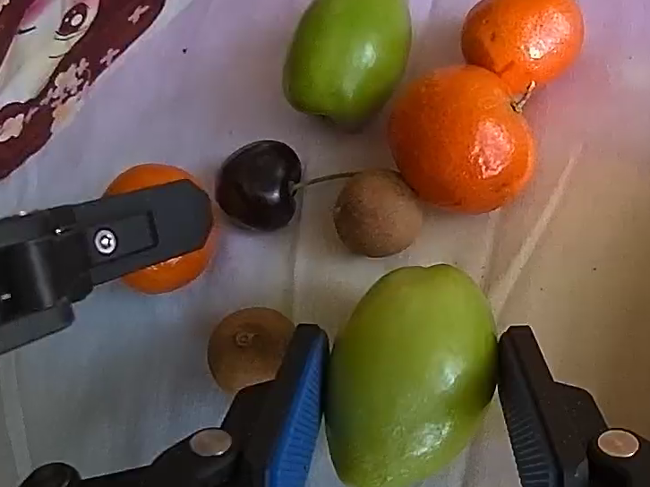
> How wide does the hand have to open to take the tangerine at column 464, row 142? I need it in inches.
Something like 1.4in.
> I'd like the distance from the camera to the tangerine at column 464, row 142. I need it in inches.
I'd estimate 5.3in.
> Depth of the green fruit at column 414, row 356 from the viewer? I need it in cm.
It's roughly 10.7cm from the lens.
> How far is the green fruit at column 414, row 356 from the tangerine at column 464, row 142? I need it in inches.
2.1in
